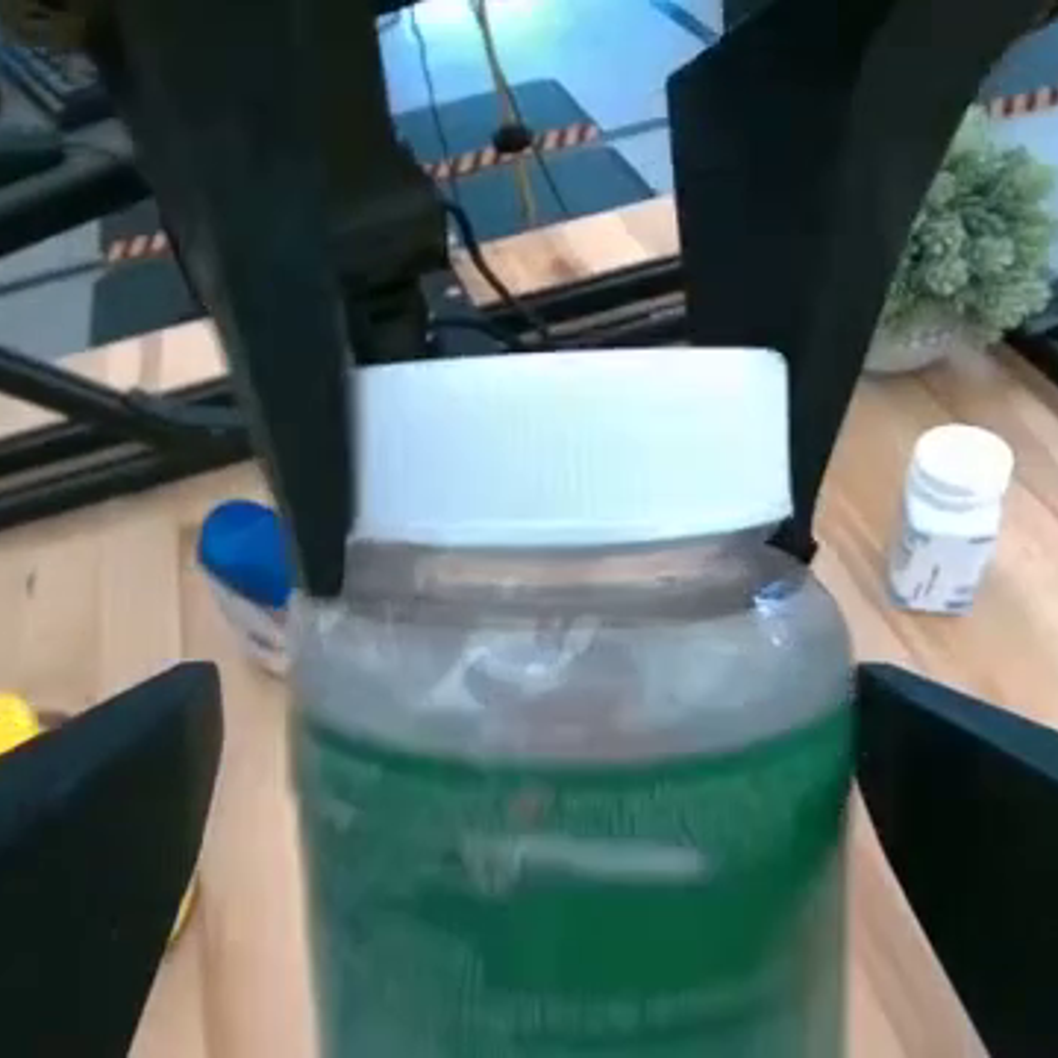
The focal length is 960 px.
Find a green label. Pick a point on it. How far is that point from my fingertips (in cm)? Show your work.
Where the fingertips would meet: pixel (546, 696), depth ~ 10.9 cm
Green label: pixel (574, 912), depth ~ 8.7 cm
Forward = object depth - fingertip depth = 8.7 - 10.9 = -2.2 cm
Right of the fingertips ~ 0.0 cm
Down from the fingertips ~ 1.6 cm
Distance = sqrt(forward**2 + right**2 + down**2) = sqrt((-2.2)**2 + 0.0**2 + 1.6**2) = 2.7 cm
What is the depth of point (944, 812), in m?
0.088
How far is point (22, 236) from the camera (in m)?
0.838
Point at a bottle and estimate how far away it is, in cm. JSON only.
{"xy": [574, 659], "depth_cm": 8.6}
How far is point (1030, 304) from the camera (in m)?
0.503
